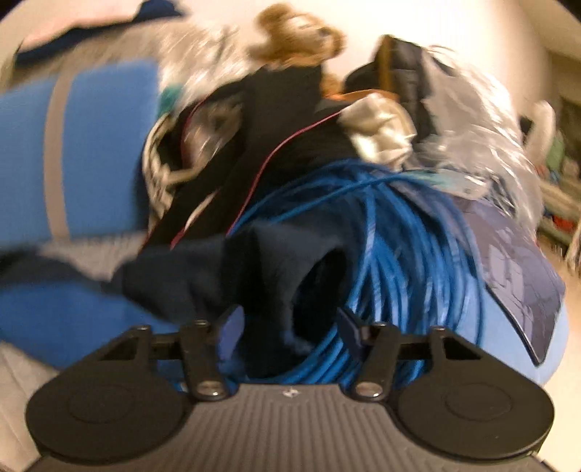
> Give the pixel coordinates of a brown soft toy.
(297, 32)
> Which is the more distant of pixel (383, 290) and pixel (130, 218)?
pixel (130, 218)
> Work out how far pixel (381, 353) is from pixel (338, 154). Answer in millimeters. Roughly is fine. Just the number.
252
